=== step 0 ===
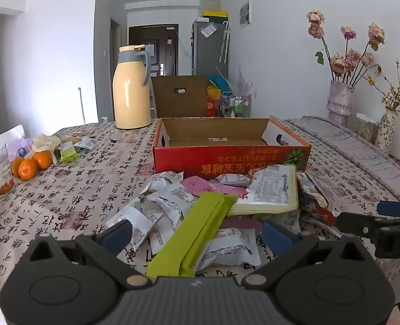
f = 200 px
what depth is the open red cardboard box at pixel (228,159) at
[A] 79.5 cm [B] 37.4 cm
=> B
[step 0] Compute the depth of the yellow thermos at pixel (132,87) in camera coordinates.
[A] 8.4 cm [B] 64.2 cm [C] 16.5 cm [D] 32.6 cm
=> B
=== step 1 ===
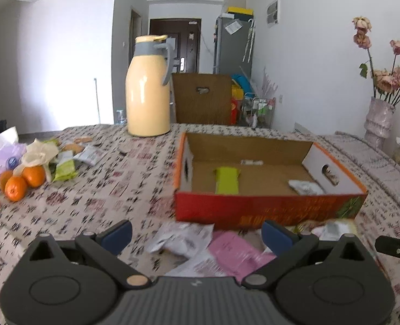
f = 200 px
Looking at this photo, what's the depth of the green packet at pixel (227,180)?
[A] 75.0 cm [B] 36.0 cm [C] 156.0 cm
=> B
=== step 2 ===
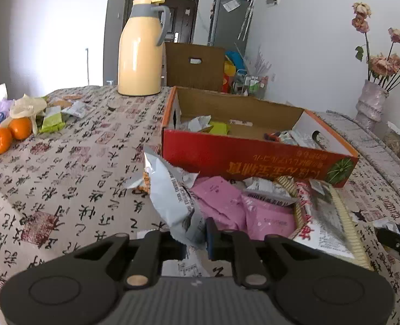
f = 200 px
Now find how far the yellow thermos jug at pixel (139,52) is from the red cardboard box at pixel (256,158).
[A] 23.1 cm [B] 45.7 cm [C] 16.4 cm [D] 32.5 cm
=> B
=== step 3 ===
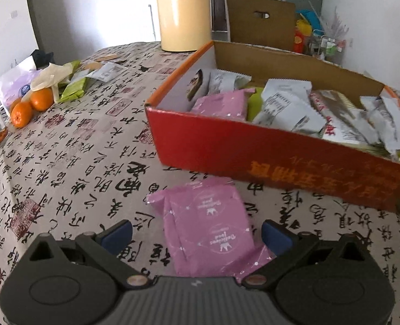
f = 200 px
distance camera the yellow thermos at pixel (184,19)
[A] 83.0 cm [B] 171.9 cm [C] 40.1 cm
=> C
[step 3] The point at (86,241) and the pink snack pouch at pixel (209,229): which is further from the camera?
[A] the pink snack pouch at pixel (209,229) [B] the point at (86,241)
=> A
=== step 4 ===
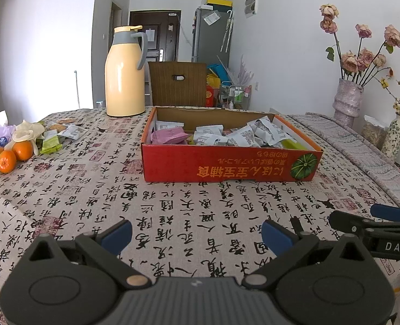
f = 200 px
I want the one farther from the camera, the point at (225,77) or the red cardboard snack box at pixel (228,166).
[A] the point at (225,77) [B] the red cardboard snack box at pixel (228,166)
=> A
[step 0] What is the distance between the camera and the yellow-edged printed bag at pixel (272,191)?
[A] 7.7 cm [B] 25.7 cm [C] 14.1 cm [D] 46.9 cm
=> B
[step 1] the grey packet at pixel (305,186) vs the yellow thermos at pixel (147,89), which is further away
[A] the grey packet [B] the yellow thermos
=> B
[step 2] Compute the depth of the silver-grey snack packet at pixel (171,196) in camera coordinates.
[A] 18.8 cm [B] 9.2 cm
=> B
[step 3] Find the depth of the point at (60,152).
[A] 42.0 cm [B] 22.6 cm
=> B
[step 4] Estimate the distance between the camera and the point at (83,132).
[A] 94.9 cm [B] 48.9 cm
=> B
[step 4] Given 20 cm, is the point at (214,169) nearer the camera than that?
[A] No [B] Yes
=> A
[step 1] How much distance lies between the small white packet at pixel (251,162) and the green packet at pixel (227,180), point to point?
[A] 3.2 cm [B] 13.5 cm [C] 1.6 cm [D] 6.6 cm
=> B
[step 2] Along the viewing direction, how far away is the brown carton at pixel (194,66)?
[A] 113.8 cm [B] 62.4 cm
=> A
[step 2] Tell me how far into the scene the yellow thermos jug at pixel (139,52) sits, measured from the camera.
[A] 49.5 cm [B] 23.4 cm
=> A
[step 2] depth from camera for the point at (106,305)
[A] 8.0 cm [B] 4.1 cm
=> B
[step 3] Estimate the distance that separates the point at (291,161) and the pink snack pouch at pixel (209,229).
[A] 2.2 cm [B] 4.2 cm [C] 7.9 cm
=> C
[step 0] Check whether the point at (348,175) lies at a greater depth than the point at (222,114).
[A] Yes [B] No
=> B
